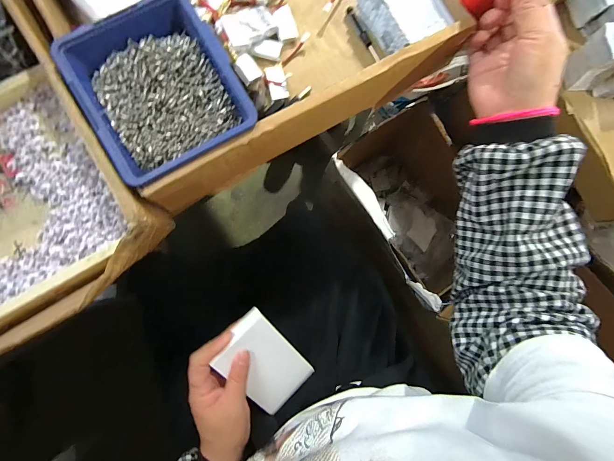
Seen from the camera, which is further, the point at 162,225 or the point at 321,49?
the point at 321,49

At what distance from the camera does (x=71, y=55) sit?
257 mm

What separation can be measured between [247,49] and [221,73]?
6.0 centimetres

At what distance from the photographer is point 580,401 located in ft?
0.60

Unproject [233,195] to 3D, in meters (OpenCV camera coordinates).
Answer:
(-0.256, -0.121, 1.074)

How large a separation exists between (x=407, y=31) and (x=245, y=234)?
0.84m

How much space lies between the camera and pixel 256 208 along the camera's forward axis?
107.8 cm

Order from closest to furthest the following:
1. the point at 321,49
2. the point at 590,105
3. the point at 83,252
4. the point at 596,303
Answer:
the point at 83,252, the point at 321,49, the point at 590,105, the point at 596,303

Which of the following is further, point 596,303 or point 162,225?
point 596,303

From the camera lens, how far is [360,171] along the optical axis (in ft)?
3.27

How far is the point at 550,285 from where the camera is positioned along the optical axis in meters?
0.27

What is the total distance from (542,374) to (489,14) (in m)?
0.30

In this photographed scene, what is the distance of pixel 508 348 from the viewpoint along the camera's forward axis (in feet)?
0.82

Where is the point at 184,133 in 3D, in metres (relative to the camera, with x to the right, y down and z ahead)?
(-0.112, -0.089, 0.283)

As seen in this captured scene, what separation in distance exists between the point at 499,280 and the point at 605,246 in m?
0.50

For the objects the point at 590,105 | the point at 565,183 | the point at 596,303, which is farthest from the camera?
the point at 596,303

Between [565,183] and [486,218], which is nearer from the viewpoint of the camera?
[565,183]

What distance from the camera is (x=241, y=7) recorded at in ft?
1.08

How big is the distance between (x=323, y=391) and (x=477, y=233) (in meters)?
0.25

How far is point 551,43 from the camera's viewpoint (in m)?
0.25

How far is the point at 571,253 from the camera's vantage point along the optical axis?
0.26 meters

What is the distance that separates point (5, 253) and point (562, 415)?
0.45 metres

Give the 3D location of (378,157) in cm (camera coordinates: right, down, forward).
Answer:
(23.5, -24.2, 101.7)
